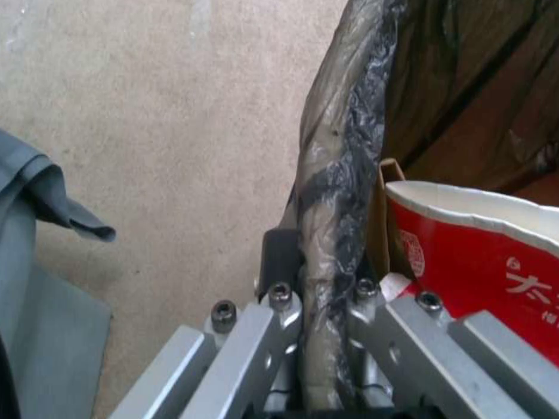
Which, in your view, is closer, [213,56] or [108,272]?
[108,272]

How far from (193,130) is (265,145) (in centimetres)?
14.3

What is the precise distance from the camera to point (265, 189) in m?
0.54

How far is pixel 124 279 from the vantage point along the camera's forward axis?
0.47 m

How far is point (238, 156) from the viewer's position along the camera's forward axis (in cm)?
55.9

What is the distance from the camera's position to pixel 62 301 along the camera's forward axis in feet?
1.13

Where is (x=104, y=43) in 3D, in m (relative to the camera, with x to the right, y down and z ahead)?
(-0.395, -0.281, 0.649)

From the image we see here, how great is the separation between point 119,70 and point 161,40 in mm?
105

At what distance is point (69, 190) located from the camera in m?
0.52

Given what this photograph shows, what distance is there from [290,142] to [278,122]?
0.04 meters

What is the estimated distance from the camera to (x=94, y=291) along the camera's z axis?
0.46m

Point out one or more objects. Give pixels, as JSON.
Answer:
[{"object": "crushed red-and-white paper cup", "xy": [490, 257]}]

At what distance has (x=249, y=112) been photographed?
596mm

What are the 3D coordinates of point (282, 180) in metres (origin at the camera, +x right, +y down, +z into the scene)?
(0.006, -0.041, 0.548)

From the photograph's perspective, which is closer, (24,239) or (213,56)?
(24,239)

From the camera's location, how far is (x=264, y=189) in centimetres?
53.9

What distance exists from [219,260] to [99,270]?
19.3 centimetres

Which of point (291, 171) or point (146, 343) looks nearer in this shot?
point (146, 343)
